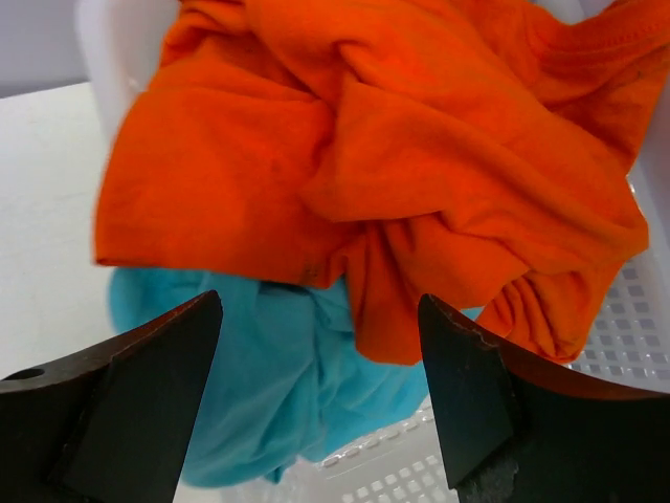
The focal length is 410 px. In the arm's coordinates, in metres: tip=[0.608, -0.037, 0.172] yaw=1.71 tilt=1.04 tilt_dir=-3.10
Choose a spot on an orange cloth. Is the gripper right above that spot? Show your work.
Orange cloth: at (410, 147)
Going straight down, the gripper lands at: (309, 305)
Gap right in the picture ≈ 0.030 m
Gap up in the picture ≈ 0.054 m
Picture right, in the arm's axes = (cos(yaw), sin(yaw)) = (cos(1.71), sin(1.71)) = (-0.139, 0.990)
Picture up, in the arm's axes = (-sin(yaw), cos(yaw)) = (-0.990, -0.139)
Move = gap right × picture right + gap up × picture up = 0.030 × (-0.139, 0.990) + 0.054 × (-0.990, -0.139) = (-0.058, 0.022) m
New position = tip + move = (0.608, -0.037) + (-0.058, 0.022) = (0.550, -0.015) m
Distance to move = √((-0.058)² + 0.022²) = 0.062 m
Lined up (within 0.02 m)? 0.062 ≥ 0.02, so no
